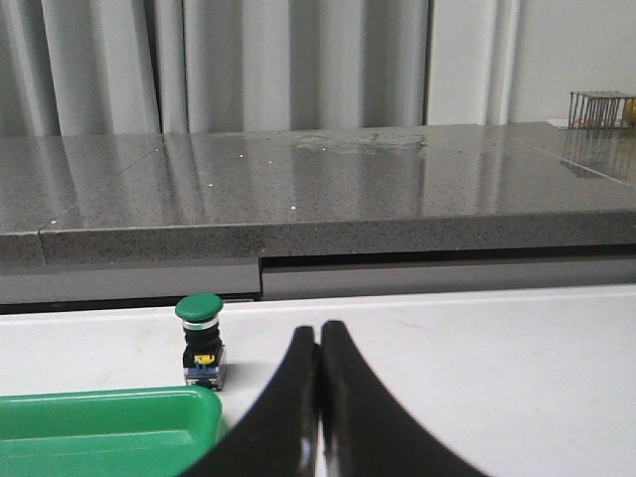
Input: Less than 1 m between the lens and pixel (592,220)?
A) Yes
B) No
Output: A
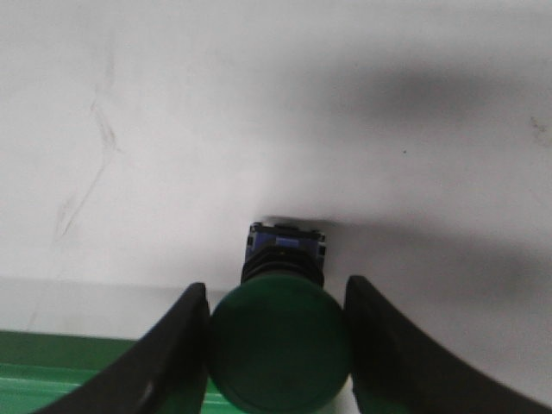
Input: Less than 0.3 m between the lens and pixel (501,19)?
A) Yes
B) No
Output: A
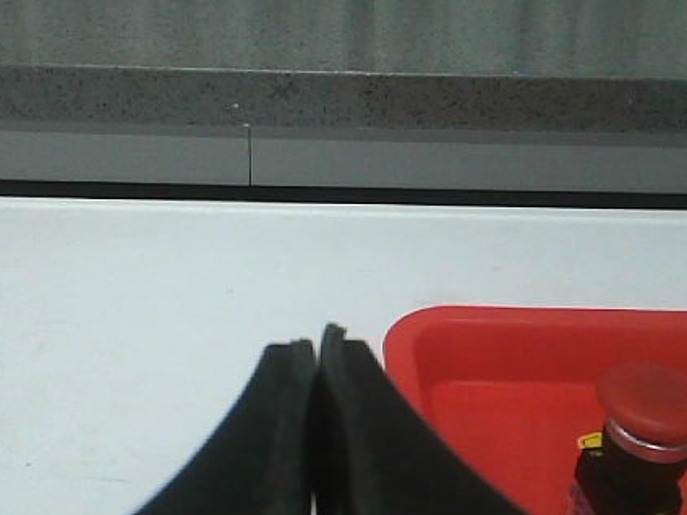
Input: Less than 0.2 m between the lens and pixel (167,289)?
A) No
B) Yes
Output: A
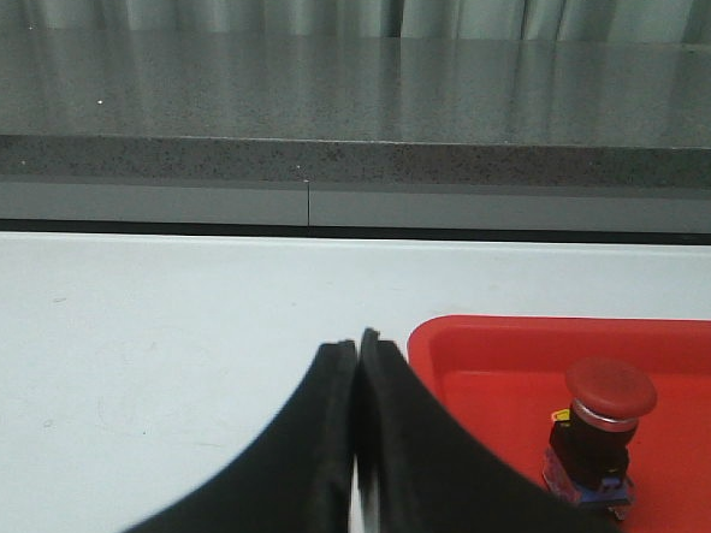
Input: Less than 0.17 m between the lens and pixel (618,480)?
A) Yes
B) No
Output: B
